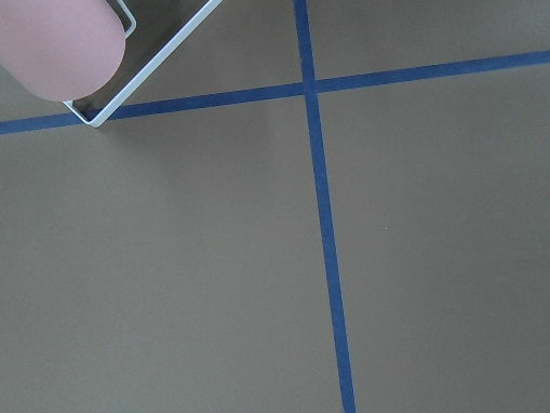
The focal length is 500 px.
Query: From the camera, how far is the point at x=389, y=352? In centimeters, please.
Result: 38.3 cm, roughly.
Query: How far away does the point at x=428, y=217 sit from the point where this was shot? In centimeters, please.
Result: 38.4 cm.
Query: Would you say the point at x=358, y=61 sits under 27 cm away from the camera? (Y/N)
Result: N.
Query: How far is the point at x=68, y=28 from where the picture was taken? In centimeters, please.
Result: Estimated at 29.3 cm.
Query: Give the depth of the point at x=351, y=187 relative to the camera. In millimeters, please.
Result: It's about 387 mm away.
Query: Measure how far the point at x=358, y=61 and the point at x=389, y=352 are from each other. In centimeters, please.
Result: Just about 22.6 cm.
